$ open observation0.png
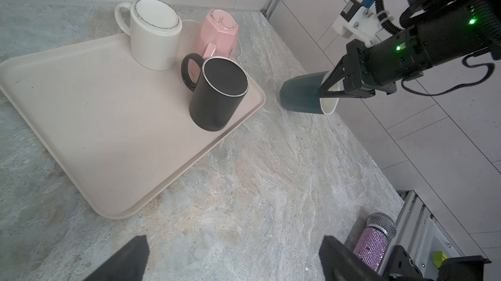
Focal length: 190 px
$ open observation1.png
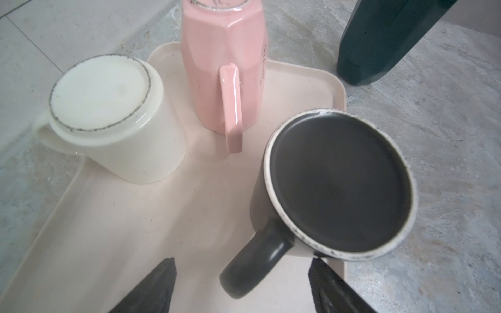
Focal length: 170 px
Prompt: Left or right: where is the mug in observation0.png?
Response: left

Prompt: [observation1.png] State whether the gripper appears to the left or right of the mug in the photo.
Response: left

